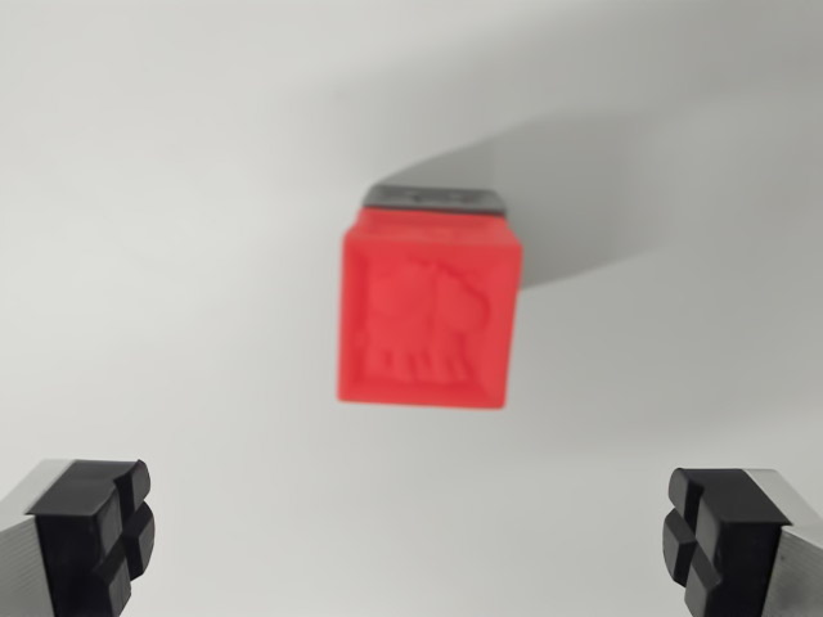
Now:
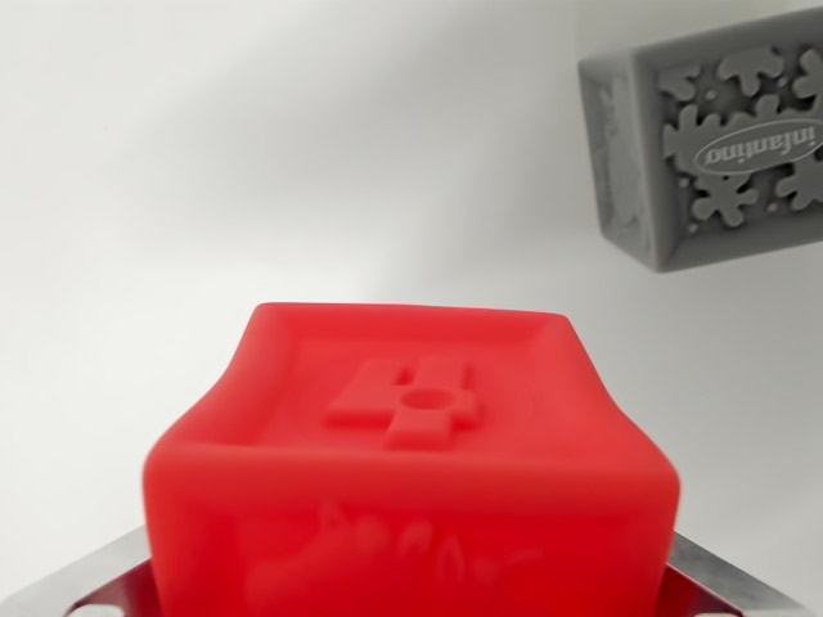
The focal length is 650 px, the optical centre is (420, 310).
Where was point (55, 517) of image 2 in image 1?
out of view
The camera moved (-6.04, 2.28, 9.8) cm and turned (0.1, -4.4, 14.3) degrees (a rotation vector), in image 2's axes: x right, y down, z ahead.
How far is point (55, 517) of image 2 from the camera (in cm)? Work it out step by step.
Match in image 1: out of view, so can't triangulate
Depth by eye ≈ 24.2 cm
